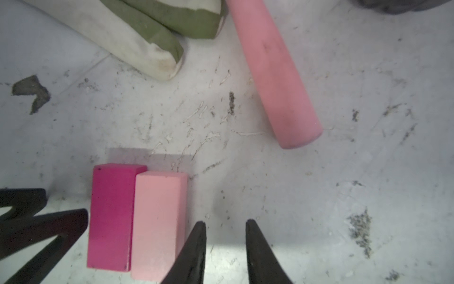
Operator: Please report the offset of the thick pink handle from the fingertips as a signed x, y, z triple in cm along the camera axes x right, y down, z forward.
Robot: (3.4, -6.9, -0.8)
